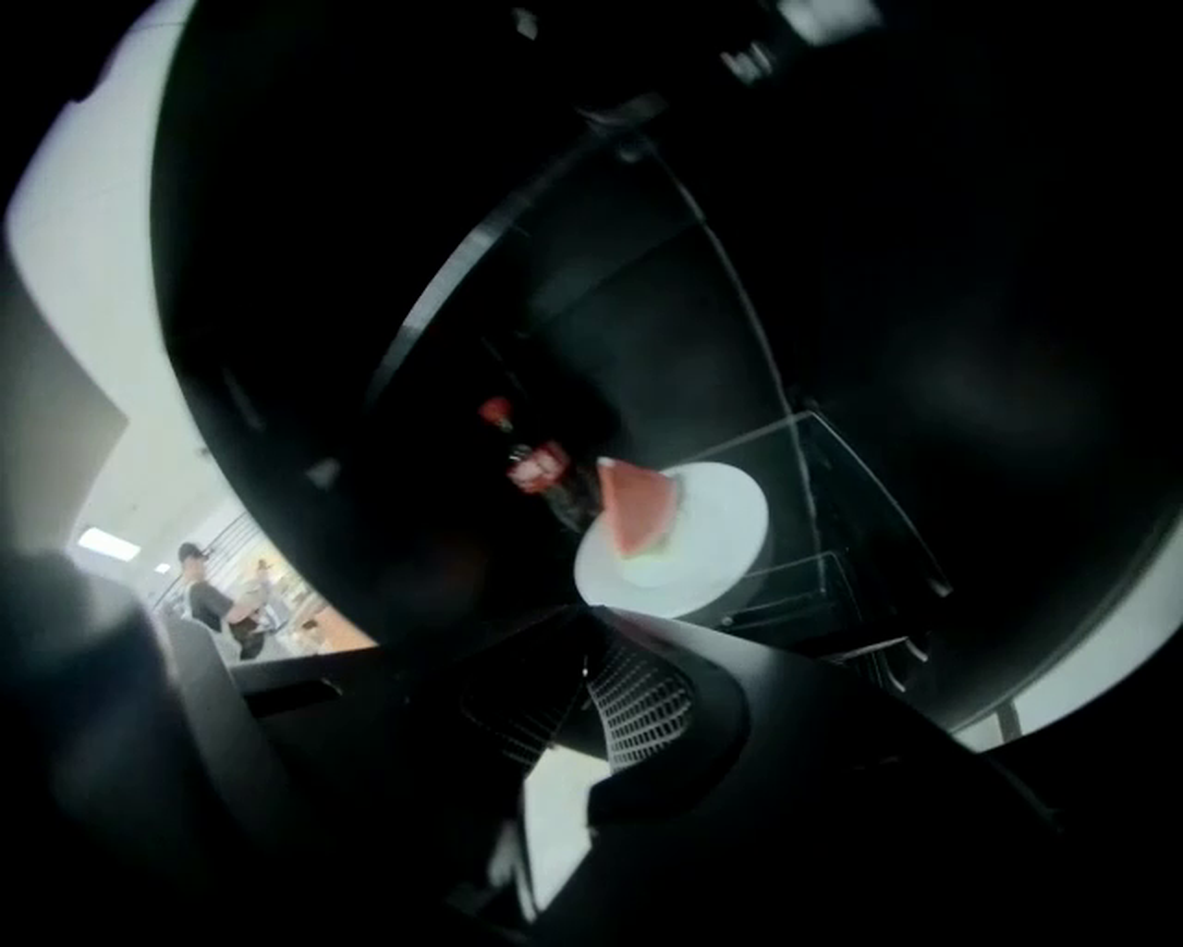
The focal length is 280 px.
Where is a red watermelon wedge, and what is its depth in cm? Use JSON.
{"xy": [638, 504], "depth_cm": 20.1}
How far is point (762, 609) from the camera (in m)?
0.458
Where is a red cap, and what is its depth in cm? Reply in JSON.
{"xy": [496, 411], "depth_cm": 25.2}
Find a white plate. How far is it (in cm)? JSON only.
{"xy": [681, 539], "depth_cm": 19.2}
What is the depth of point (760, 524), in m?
0.158
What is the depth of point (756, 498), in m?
0.174
